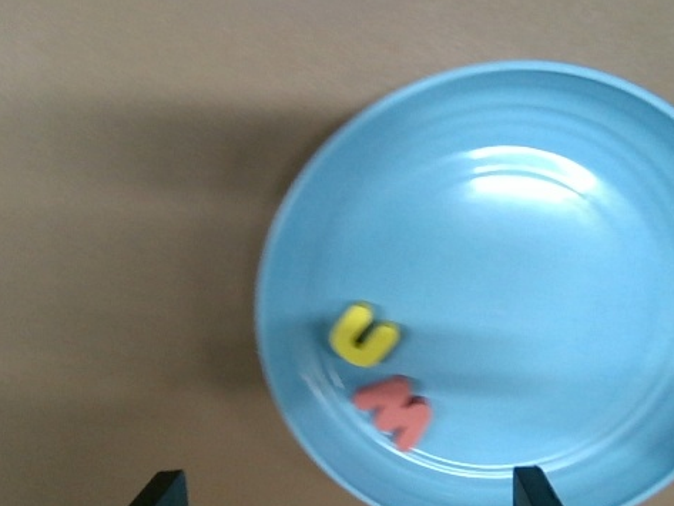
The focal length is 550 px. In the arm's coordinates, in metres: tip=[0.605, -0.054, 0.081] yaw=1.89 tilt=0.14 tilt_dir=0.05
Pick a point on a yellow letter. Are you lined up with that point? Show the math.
Yellow letter: at (364, 334)
Where the gripper would land: (367, 371)
Error right in the picture ≈ -0.001 m
Error up in the picture ≈ 0.015 m
Picture right, in the arm's axes = (cos(yaw), sin(yaw)) = (cos(1.89), sin(1.89)) = (-0.314, 0.949)
Picture up, in the arm's axes = (-sin(yaw), cos(yaw)) = (-0.949, -0.314)
Move = error right × picture right + error up × picture up = -0.001 × (-0.314, 0.949) + 0.015 × (-0.949, -0.314) = (-0.014, -0.006) m
Goal = tip + move = (0.605, -0.054) + (-0.014, -0.006) = (0.591, -0.060) m
Distance to move = √((-0.014)² + (-0.006)²) = 0.015 m
Lined up (within 0.02 m)? 0.015 < 0.02, so yes
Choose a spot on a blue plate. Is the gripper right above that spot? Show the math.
Blue plate: at (613, 287)
Where the gripper would land: (367, 371)
Error right in the picture ≈ 0.103 m
Error up in the picture ≈ 0.035 m
Picture right, in the arm's axes = (cos(yaw), sin(yaw)) = (cos(1.89), sin(1.89)) = (-0.314, 0.949)
Picture up, in the arm's axes = (-sin(yaw), cos(yaw)) = (-0.949, -0.314)
Move = error right × picture right + error up × picture up = 0.103 × (-0.314, 0.949) + 0.035 × (-0.949, -0.314) = (-0.066, 0.087) m
Goal = tip + move = (0.605, -0.054) + (-0.066, 0.087) = (0.539, 0.033) m
Distance to move = √((-0.066)² + 0.087²) = 0.109 m
Lined up (within 0.02 m)? 0.109 ≥ 0.02, so no
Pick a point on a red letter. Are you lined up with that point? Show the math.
Red letter: at (398, 408)
Where the gripper would land: (367, 371)
Error right in the picture ≈ 0.013 m
Error up in the picture ≈ -0.018 m
Picture right, in the arm's axes = (cos(yaw), sin(yaw)) = (cos(1.89), sin(1.89)) = (-0.314, 0.949)
Picture up, in the arm's axes = (-sin(yaw), cos(yaw)) = (-0.949, -0.314)
Move = error right × picture right + error up × picture up = 0.013 × (-0.314, 0.949) + (-0.018) × (-0.949, -0.314) = (0.013, 0.018) m
Goal = tip + move = (0.605, -0.054) + (0.013, 0.018) = (0.618, -0.036) m
Distance to move = √(0.013² + 0.018²) = 0.022 m
Lined up (within 0.02 m)? 0.022 ≥ 0.02, so no
